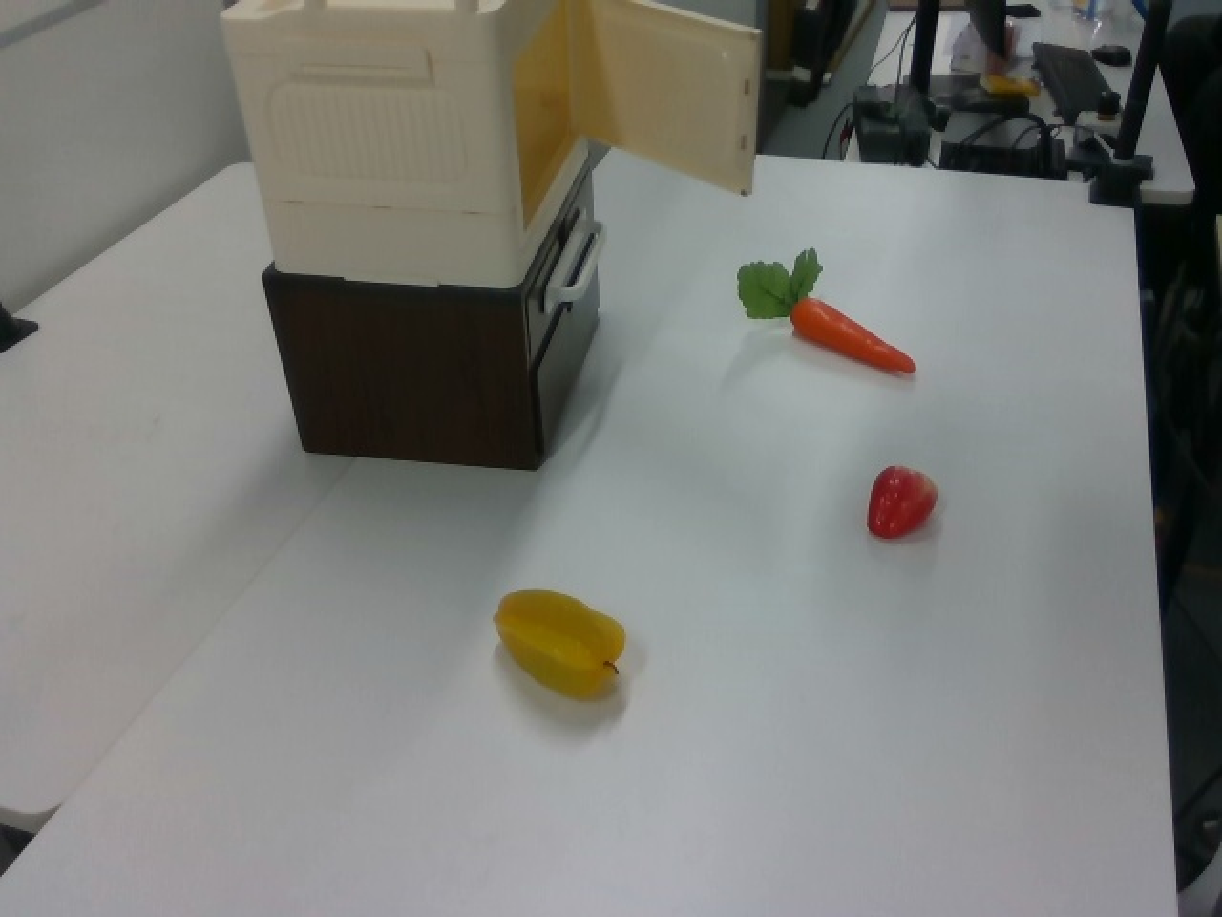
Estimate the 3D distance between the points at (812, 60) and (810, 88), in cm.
4.2
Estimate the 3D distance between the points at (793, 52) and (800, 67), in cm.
2.6
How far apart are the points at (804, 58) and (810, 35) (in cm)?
2.7
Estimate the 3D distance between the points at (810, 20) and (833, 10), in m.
0.038
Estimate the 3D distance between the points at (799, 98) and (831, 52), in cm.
5.6
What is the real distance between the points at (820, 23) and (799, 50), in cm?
4.2
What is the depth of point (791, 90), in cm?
108.4
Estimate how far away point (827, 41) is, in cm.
105.2
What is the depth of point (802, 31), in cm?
102.5
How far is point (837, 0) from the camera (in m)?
1.033
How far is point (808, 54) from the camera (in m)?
1.047
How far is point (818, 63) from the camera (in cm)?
106.2
